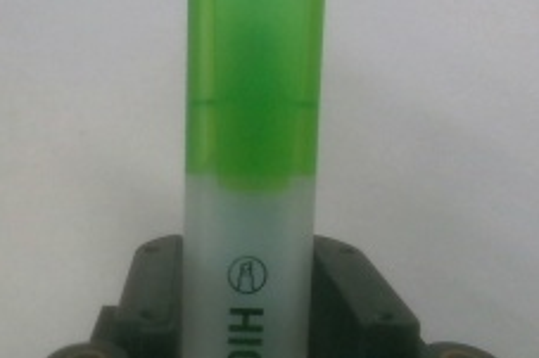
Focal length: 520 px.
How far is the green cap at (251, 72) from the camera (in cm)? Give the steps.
Actual span ≈ 2.1 cm
Endpoints: (188, 71), (319, 74)
Span in the image = √((319 − 188)² + (74 − 71)²) = 131 px
Depth = focal length × actual span / span in the image = 520 × 2.1 / 131 = 8.3 cm
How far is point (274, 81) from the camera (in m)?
0.08
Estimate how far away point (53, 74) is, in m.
0.19
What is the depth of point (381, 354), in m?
0.07
